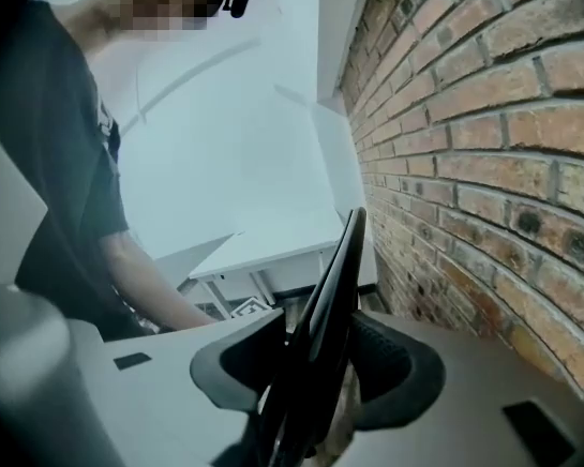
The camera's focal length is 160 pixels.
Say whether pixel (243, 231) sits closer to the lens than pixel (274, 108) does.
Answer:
No
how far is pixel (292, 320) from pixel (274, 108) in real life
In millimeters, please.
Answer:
1502 millimetres
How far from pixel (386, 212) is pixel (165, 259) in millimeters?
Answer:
2017 millimetres
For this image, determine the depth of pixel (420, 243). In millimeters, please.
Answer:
380 millimetres
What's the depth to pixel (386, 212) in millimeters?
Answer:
604 millimetres
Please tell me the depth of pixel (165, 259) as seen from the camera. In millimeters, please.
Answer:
1519 millimetres
